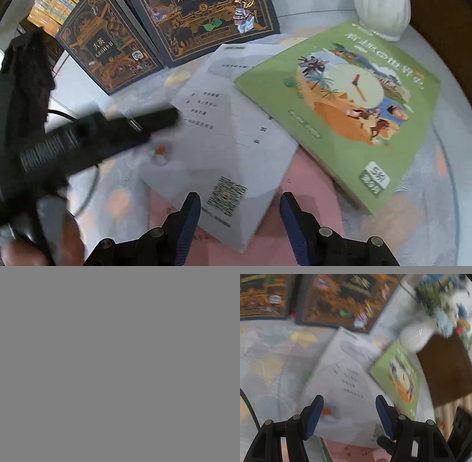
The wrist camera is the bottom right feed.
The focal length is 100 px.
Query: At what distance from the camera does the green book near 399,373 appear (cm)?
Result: 26 centimetres
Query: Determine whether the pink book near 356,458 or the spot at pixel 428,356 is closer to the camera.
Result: the pink book near 356,458
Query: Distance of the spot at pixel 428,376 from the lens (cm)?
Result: 38 centimetres
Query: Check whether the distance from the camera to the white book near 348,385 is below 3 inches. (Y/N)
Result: N
